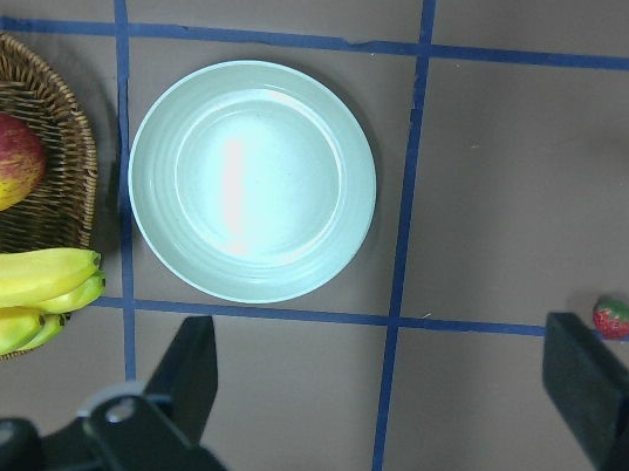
Input: Suppose a drawer is sized exactly for the plate at (253, 182). Could the strawberry at (613, 314) go in it?
Output: Yes
Input: If I flick the strawberry at (613, 314) sideways toward whichever left-or-right border of the image is closest, does it go right or left?
Output: Right
